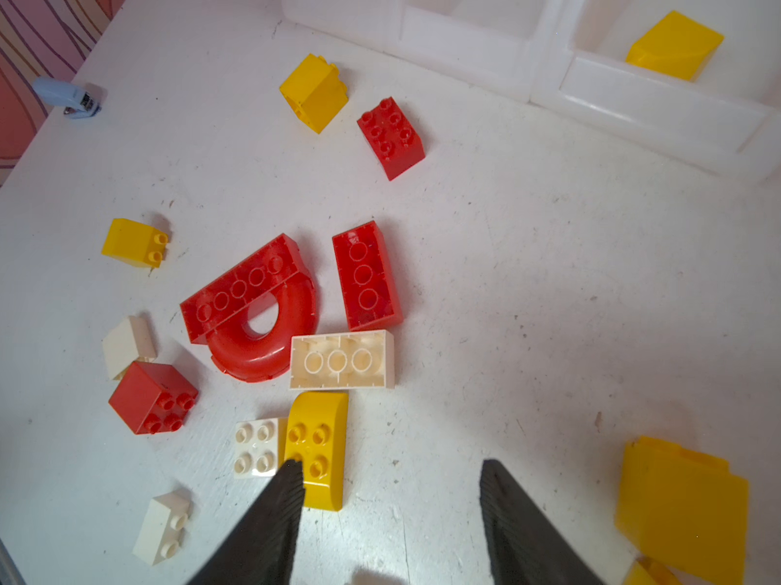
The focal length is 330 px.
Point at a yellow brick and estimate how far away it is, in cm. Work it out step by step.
Pixel: (676, 47)
Opposite edges: (646, 34), (705, 64)
Size in pixels = sqrt((705 - 646)^2 + (64 - 34)^2) = 66 px
Real size ≈ 3.5 cm
Distance from the camera = focal length * real size / size in pixels = 330 * 3.5 / 66 = 17.5 cm
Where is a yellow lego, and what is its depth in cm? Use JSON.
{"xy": [683, 498], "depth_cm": 13.6}
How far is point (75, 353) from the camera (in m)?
0.305
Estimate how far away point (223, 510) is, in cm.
22.4
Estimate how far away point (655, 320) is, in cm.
18.0
